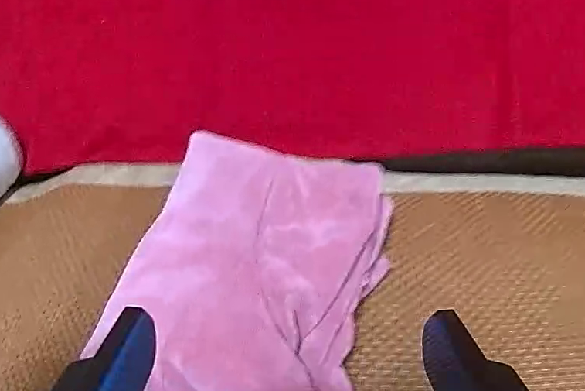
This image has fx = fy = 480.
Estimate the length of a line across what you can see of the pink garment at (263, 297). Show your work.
True span ≈ 20.0 cm
Endpoints: (121, 274), (356, 313)
Span in pixels = √((356 - 121)² + (313 - 274)²) = 238 px
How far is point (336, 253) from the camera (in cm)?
38.4
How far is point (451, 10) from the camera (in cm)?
57.1
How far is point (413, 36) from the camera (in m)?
0.59
